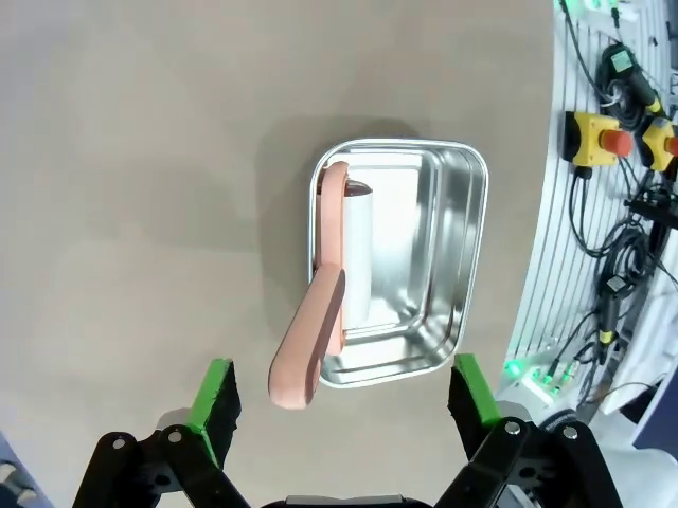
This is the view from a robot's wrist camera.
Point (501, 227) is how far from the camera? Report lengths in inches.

13.4 inches.

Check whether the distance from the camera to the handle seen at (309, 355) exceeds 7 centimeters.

Yep.

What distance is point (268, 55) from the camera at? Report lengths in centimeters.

23.4 centimeters.

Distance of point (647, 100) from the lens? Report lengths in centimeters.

46.2 centimeters.

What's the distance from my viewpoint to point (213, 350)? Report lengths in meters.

0.305 meters.

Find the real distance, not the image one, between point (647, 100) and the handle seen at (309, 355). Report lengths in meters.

0.694 meters.

